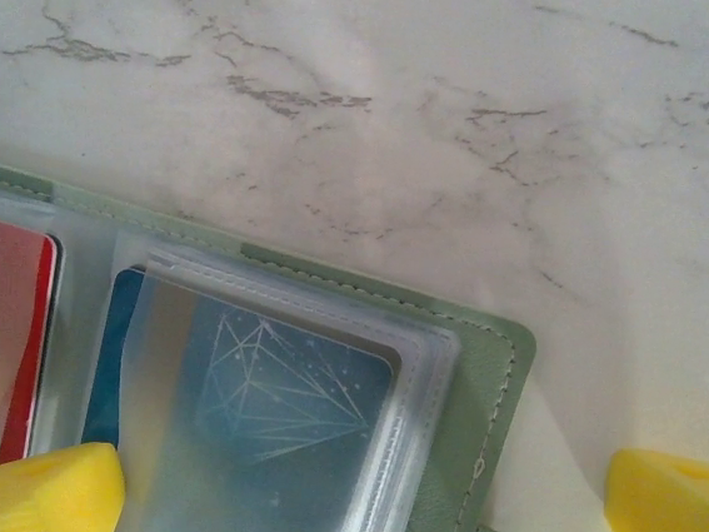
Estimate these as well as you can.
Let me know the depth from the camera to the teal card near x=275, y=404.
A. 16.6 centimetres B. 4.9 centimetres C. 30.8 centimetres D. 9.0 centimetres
D
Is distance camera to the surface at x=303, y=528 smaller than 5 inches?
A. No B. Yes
B
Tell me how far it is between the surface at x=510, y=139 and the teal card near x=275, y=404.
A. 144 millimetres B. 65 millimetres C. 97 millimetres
B
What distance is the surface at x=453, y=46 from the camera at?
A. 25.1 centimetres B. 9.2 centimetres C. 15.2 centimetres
B
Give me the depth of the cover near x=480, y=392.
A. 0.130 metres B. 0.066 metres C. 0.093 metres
C
